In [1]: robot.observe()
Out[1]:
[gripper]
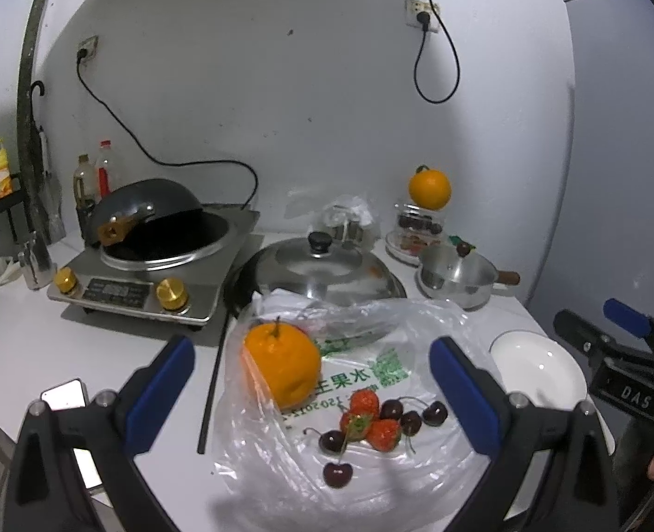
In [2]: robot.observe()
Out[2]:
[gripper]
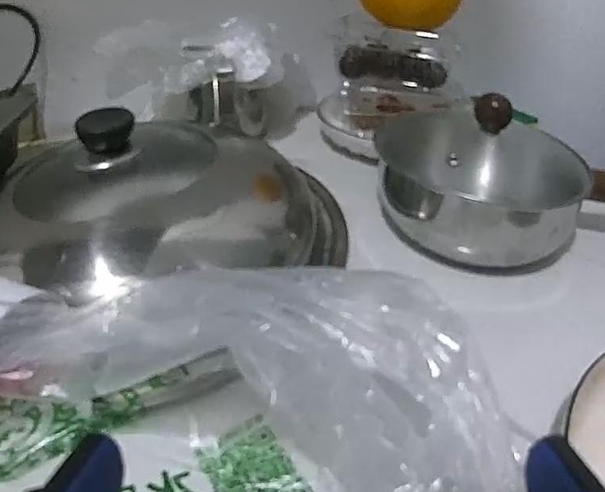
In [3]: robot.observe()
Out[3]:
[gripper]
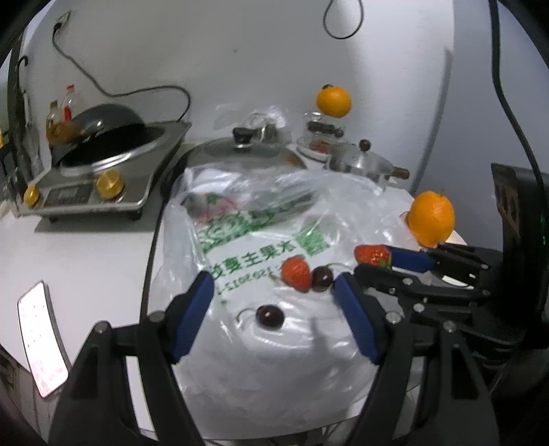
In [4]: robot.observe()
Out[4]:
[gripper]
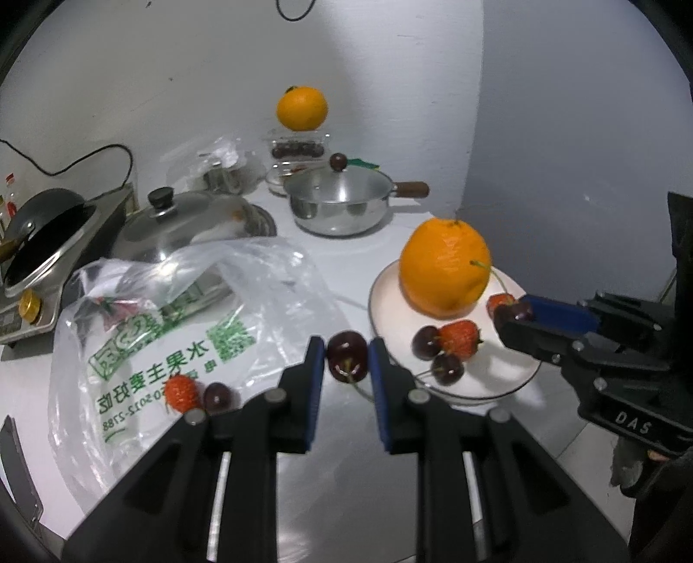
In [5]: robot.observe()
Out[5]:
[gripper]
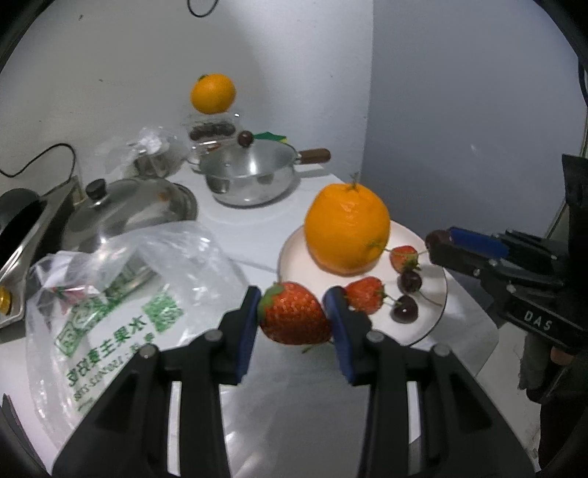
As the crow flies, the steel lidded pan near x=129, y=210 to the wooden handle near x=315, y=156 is 32.2 cm.
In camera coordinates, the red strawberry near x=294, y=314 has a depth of 9.5 cm.
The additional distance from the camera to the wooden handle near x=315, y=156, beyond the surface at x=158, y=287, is 15.6 cm.
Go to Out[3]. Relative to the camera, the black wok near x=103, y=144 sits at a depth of 30.8 cm.
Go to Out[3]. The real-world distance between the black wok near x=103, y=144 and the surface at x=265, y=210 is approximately 37.2 cm.
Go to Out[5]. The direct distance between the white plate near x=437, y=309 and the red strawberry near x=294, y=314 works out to 17.1 cm.
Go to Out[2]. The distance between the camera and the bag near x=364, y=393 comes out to 13.2 cm.
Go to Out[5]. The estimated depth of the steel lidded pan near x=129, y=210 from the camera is 26.9 cm.
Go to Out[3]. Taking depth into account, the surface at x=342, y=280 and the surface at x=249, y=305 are 13.2 cm apart.
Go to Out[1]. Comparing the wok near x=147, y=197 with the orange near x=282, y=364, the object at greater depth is the wok.
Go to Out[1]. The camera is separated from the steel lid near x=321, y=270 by 45.0 cm.
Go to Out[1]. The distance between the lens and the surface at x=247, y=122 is 62.2 cm.
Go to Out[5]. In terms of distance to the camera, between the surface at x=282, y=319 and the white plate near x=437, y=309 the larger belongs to the white plate near x=437, y=309.
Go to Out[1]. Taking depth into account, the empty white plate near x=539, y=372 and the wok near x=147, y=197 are 74.7 cm apart.
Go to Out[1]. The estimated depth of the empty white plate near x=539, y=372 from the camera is 32.4 cm.
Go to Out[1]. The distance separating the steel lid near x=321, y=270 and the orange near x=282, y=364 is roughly 21.2 cm.
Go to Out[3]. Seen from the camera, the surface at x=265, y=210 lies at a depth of 29.7 cm.
